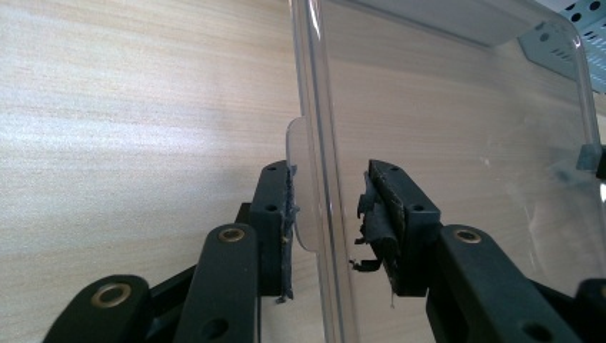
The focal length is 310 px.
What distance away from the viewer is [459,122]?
0.769 ft

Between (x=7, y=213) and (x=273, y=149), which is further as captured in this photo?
(x=273, y=149)

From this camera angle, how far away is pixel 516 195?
24.7 centimetres

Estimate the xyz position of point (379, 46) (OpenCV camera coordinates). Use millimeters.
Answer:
(52, -85, 211)

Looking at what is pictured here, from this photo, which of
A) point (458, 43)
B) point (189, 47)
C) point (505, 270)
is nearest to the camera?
point (505, 270)

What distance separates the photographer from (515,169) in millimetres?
259

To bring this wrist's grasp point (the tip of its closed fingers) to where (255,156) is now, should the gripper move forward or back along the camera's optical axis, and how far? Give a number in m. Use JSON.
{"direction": "forward", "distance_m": 0.018}

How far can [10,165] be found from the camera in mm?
90

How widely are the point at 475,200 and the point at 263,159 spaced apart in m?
0.162

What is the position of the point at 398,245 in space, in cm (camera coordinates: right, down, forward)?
(2.4, 1.9, 7.8)

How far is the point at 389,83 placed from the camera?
0.203 metres

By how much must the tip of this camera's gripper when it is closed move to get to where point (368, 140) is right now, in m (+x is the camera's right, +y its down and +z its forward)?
(0.027, -0.025, 0.062)

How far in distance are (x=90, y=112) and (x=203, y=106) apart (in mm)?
39

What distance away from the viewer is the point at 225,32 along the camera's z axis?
0.146 meters

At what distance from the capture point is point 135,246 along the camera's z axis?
0.324ft

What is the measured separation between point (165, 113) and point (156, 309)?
8.1 centimetres

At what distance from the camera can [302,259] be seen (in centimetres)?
11.4

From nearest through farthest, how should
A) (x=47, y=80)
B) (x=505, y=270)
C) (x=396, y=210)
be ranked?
(x=505, y=270) → (x=396, y=210) → (x=47, y=80)

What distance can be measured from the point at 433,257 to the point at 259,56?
122 millimetres

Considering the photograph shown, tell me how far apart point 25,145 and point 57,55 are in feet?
0.113

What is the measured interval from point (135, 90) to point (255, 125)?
0.048m

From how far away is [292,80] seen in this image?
0.514ft

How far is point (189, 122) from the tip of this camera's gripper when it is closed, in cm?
6.1

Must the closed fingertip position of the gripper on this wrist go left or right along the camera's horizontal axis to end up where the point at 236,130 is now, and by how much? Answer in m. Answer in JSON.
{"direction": "left", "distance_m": 0.038}

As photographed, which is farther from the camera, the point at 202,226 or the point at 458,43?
the point at 458,43

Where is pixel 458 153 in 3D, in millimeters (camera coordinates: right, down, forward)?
(111, -13, 221)

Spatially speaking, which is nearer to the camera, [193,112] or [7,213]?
[7,213]
